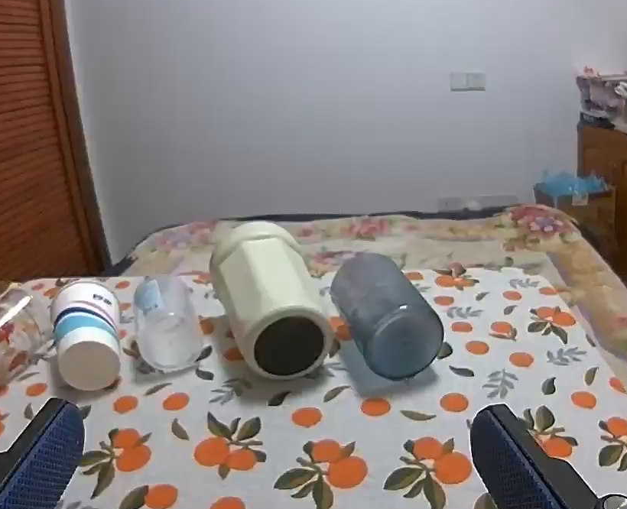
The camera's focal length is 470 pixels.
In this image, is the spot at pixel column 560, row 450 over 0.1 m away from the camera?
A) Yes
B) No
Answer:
A)
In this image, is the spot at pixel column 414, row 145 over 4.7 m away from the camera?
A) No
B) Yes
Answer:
A)
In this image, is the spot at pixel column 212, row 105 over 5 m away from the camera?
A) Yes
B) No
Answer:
B)
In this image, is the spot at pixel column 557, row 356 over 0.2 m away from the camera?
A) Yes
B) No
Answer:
A)
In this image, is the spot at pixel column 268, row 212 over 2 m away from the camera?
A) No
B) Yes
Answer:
B)
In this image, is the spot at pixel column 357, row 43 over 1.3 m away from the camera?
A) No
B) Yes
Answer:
B)
